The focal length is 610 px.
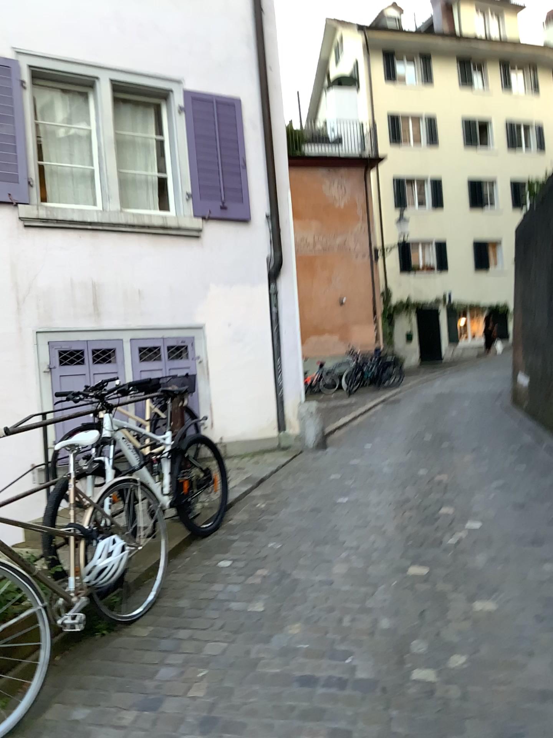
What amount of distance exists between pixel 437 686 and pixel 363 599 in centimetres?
78

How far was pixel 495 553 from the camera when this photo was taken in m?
3.52

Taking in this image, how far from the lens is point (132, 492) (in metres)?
3.21

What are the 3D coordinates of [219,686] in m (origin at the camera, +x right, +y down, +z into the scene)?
(-0.22, 1.25, 2.37)

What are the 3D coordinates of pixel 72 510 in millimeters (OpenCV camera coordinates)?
(-983, 721, 2971)

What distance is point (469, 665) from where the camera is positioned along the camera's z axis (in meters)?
2.42

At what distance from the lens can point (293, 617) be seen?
2912 millimetres

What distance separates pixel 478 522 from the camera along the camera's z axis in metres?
4.05

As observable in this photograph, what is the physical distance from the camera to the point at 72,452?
2941 mm

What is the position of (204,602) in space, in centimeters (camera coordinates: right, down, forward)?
(-36, 122, 312)

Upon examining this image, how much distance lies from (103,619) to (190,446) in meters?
1.45

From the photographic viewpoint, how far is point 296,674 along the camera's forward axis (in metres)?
2.43

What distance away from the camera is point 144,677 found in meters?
2.45

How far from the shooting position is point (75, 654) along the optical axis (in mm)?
2627
